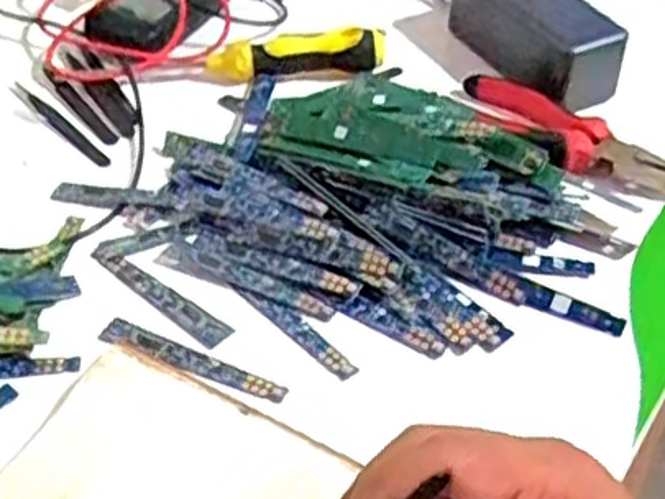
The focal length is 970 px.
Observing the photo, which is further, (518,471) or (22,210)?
(22,210)

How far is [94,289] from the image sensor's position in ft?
1.669

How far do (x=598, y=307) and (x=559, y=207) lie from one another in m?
0.071

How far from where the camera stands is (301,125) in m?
0.578

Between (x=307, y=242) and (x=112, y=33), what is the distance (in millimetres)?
247

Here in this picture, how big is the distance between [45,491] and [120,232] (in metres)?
0.174

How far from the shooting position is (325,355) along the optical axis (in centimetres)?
47.7

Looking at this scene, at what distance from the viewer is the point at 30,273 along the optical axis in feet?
1.673

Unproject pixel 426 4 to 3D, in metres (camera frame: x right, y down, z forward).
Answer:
(0.070, -0.184, 0.739)

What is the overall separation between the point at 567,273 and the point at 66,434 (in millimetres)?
266

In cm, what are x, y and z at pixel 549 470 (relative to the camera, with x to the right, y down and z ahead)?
(7.1, 7.2, 31.3)

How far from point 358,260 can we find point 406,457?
0.639 ft

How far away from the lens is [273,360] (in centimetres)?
47.3

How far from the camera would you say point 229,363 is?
472 millimetres

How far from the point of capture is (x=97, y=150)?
1.976ft

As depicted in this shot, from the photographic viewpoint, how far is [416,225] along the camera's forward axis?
52.3 centimetres

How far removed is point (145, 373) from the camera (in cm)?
45.7

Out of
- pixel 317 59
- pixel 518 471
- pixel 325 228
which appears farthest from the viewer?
pixel 317 59

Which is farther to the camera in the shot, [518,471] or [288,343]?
[288,343]

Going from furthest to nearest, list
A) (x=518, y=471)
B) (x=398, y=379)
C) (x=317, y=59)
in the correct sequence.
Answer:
(x=317, y=59), (x=398, y=379), (x=518, y=471)

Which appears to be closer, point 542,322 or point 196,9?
point 542,322

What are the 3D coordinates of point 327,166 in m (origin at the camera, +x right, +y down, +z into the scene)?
(-0.003, -0.046, 0.550)

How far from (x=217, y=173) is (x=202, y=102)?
0.091 metres
